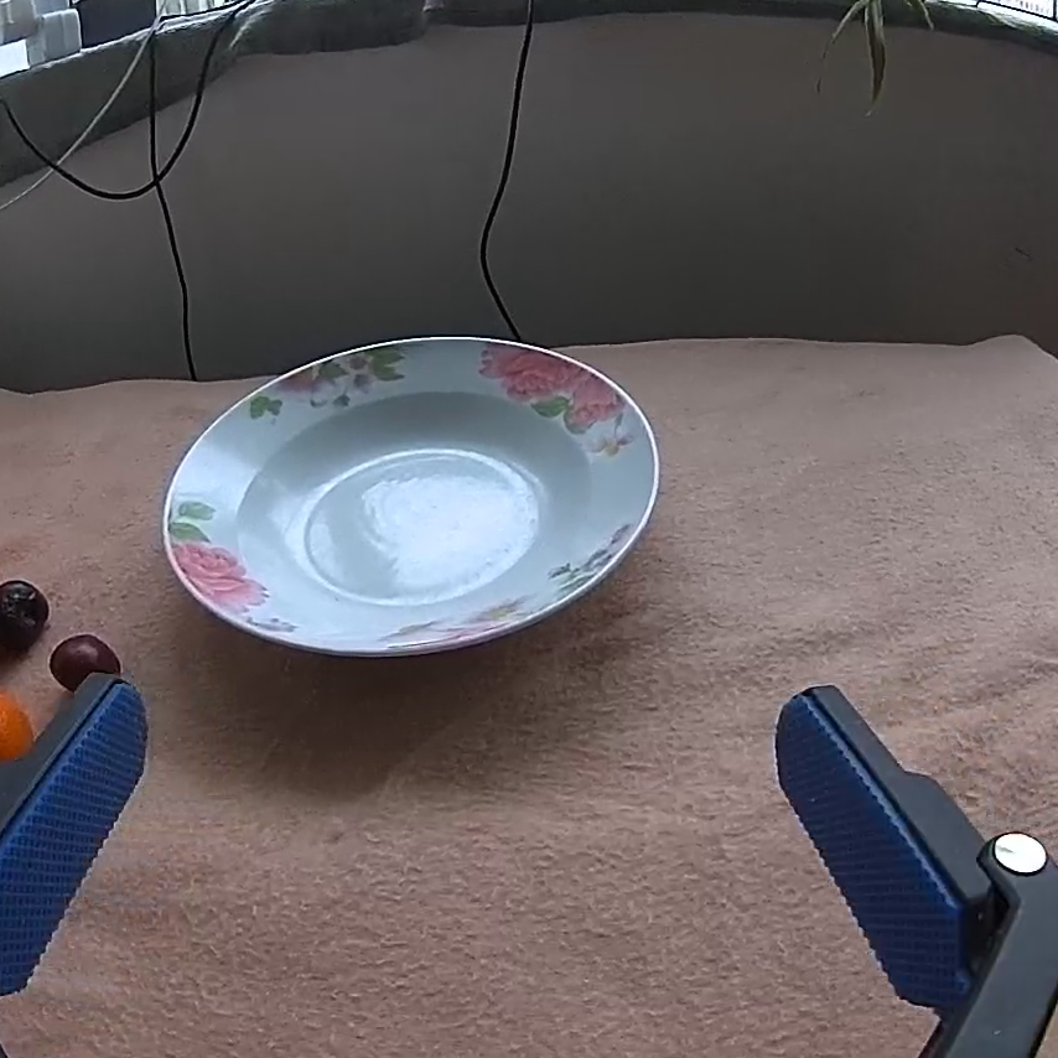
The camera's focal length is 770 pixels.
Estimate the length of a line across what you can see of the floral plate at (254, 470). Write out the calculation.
True size ≈ 17.4 cm
Opposite edges: (163, 533), (659, 462)
Size in the image = √((659 − 163)² + (533 − 462)²) = 501 px
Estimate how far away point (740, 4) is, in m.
0.391
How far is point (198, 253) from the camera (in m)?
0.500
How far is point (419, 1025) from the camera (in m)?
0.141
